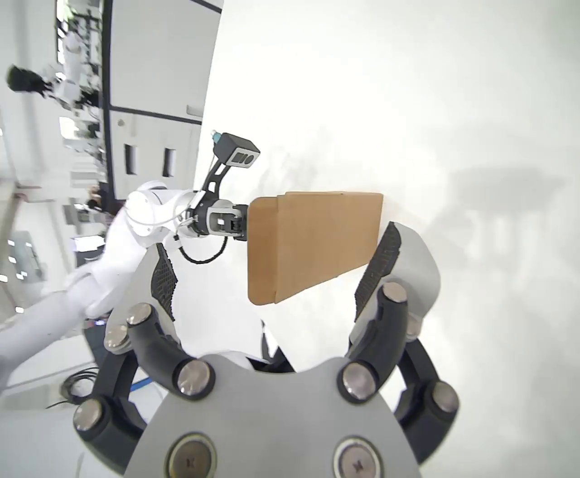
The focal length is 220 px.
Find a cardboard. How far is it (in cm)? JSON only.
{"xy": [305, 239], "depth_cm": 16.8}
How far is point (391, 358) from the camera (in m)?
0.063
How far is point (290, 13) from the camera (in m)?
0.318
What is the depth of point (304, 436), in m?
0.050
